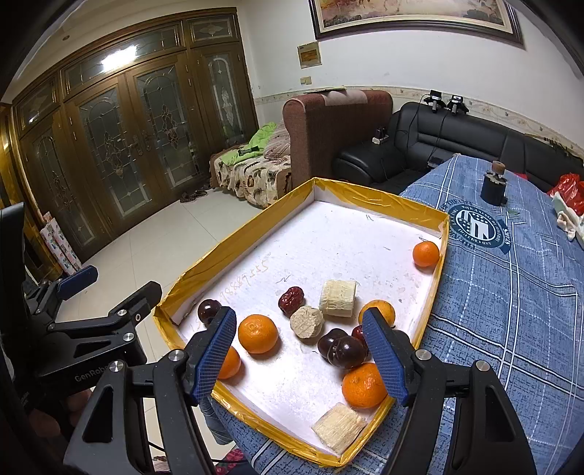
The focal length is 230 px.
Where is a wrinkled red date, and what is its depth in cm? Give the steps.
Position in the image: (291, 299)
Endpoints: (281, 310), (302, 290)
Size in the image = sqrt((302 - 281)^2 + (310 - 290)^2) = 29 px
True size: about 3.0 cm
Depth = focal length * true size / size in the image = 230 * 3.0 / 29 = 23.8 cm
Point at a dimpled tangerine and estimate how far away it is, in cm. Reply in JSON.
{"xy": [257, 333], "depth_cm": 18.2}
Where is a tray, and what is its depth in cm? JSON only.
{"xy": [234, 241], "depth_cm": 27.7}
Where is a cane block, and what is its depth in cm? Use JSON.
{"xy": [339, 426], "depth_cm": 11.6}
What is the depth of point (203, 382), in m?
0.067
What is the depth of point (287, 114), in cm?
114.2
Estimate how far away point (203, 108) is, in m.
2.278
